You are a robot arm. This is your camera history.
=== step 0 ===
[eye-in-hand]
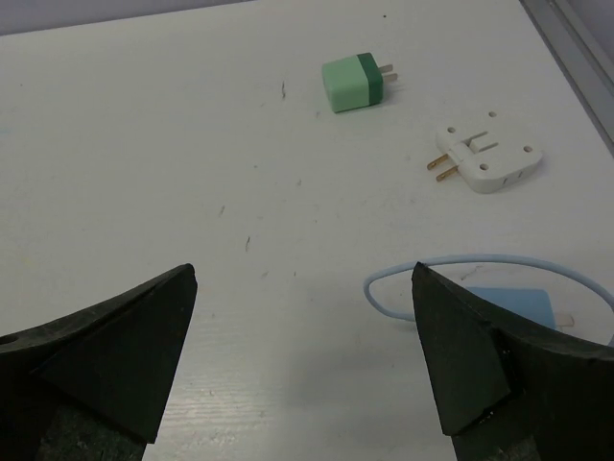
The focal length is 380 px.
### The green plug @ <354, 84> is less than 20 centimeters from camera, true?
no

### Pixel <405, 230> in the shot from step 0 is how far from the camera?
Looks like 25.8 centimeters.

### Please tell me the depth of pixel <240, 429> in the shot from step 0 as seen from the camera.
Looks like 20.5 centimeters.

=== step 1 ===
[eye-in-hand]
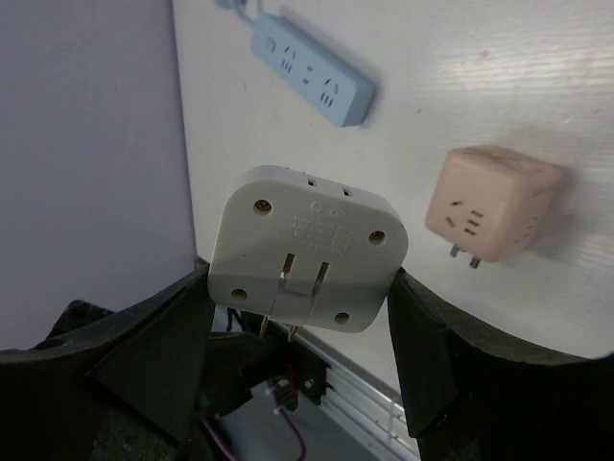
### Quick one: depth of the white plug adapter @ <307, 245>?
Estimated at 12.7 centimeters.

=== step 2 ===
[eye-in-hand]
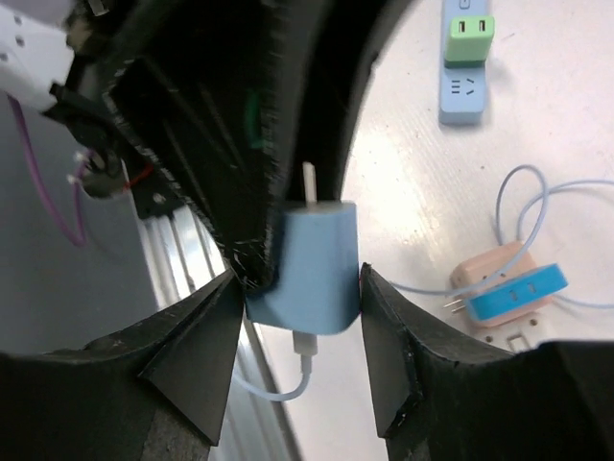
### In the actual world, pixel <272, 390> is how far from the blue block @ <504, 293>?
Roughly 24.3 centimeters.

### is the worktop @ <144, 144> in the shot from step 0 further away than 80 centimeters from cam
no

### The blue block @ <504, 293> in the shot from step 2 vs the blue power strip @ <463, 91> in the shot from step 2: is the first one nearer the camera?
yes

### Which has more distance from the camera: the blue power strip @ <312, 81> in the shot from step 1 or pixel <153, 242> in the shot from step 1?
Pixel <153, 242> in the shot from step 1 is farther.

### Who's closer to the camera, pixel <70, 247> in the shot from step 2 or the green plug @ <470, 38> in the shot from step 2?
The nearer one is the green plug @ <470, 38> in the shot from step 2.

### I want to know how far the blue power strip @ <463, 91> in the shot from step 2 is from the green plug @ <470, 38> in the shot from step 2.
5.1 centimeters or so.

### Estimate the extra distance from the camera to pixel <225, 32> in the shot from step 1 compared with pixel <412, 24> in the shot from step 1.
Roughly 21.3 centimeters farther from the camera.

